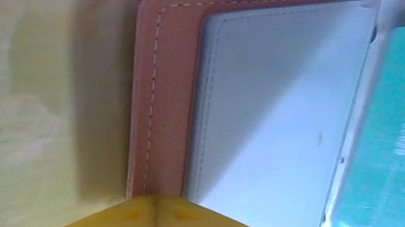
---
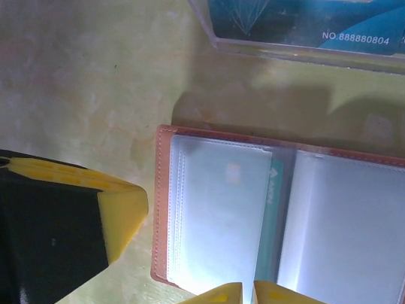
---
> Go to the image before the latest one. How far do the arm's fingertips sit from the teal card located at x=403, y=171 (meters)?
0.075
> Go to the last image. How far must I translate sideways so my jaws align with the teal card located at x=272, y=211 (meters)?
0.014 right
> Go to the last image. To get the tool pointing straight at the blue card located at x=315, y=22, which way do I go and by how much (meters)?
0.029 right, then 0.081 up
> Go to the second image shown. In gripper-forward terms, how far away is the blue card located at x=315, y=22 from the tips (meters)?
0.071
